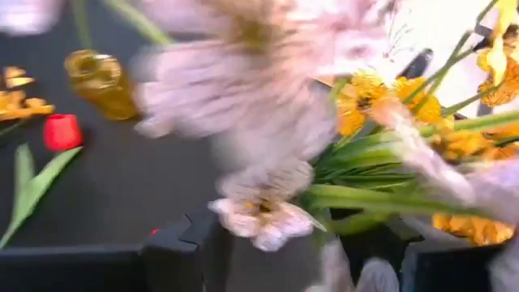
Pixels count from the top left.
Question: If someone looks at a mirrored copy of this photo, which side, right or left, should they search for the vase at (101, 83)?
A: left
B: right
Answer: B

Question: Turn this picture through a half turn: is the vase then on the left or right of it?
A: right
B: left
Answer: A

